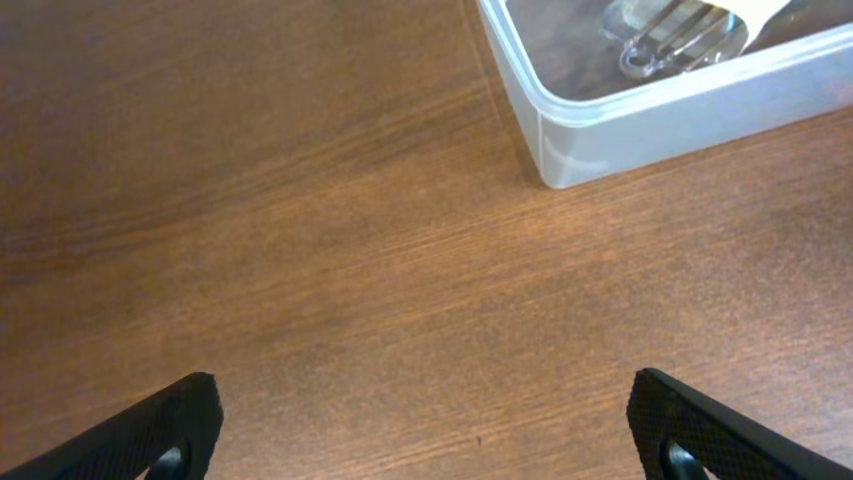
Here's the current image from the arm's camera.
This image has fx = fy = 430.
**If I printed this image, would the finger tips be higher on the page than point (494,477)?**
yes

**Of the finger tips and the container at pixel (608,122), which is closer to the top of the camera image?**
the container at pixel (608,122)

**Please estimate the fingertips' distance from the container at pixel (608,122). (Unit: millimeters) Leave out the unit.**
118

